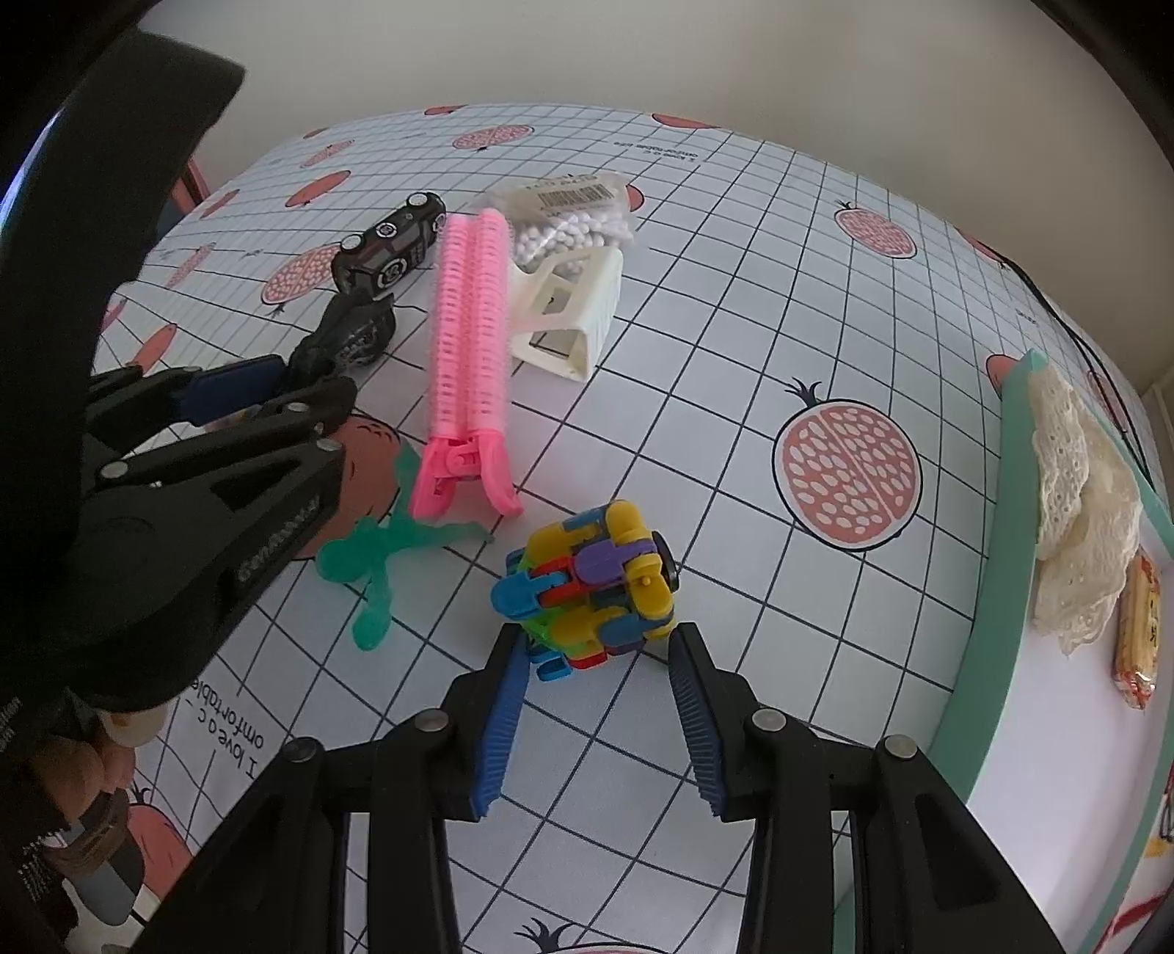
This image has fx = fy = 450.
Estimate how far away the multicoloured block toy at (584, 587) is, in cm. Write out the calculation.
Real span ~ 3.4 cm
Edges: (560, 523), (610, 655)
Span in the image = sqrt((610 - 560)**2 + (655 - 523)**2) = 141 px
Distance from the camera = focal length * real span / span in the image = 450 * 3.4 / 141 = 10.9 cm
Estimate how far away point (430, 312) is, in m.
0.187
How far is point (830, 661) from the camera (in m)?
0.124
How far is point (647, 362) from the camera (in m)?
0.169
